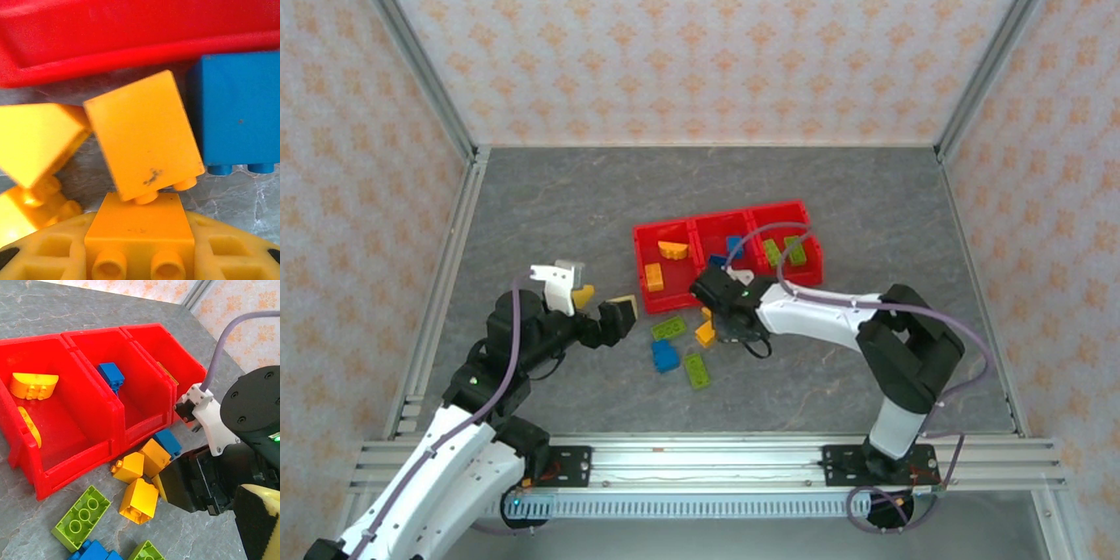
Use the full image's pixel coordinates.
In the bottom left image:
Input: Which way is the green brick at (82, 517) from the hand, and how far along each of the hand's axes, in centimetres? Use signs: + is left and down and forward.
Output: 2.6, 16.2, 12.9
